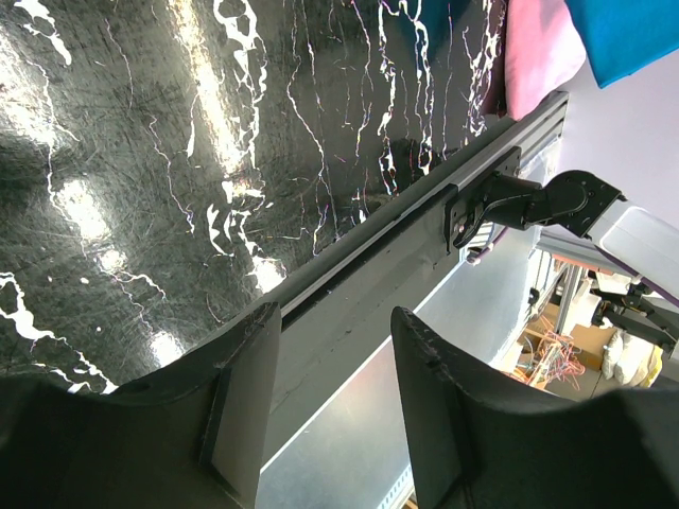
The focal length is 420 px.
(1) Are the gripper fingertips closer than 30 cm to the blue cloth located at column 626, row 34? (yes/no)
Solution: no
